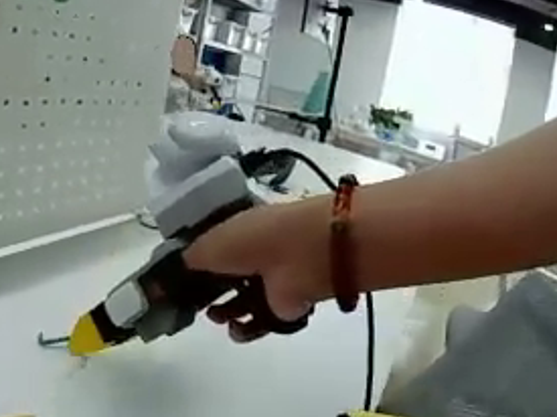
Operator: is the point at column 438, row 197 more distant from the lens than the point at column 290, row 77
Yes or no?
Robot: No.
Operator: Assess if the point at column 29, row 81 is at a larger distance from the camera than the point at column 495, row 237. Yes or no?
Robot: Yes.
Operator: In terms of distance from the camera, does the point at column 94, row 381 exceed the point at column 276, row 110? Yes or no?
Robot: No.
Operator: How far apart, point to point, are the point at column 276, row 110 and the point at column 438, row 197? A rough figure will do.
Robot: 207 cm.
